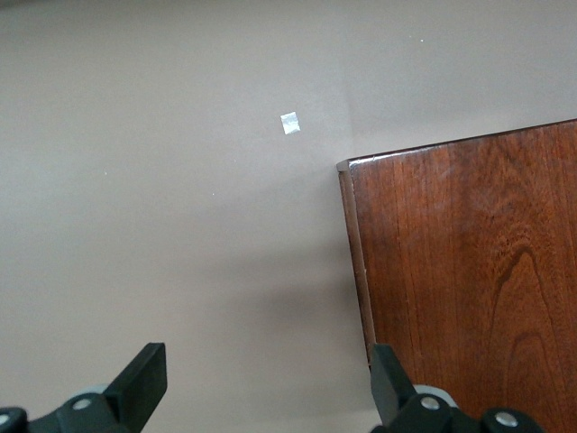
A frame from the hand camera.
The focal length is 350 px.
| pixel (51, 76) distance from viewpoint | 0.551 m |
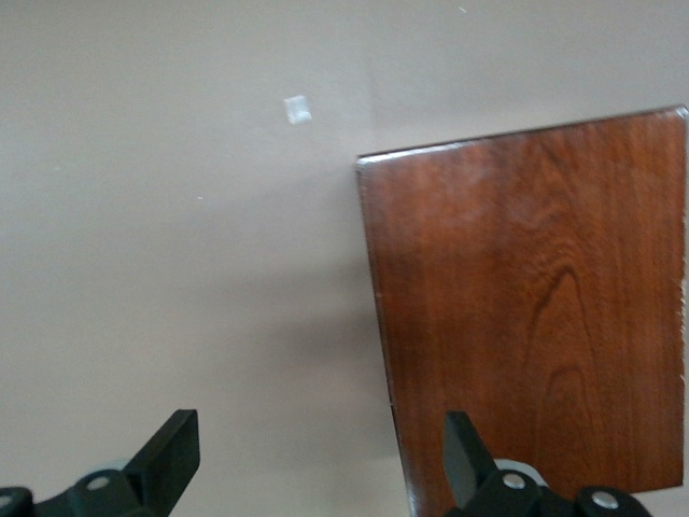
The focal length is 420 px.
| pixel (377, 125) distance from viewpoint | 0.513 m |
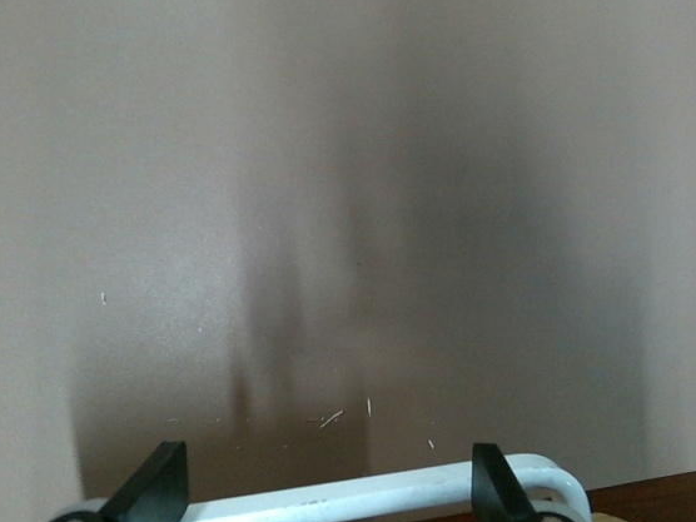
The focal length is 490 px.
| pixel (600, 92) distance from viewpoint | 0.304 m |
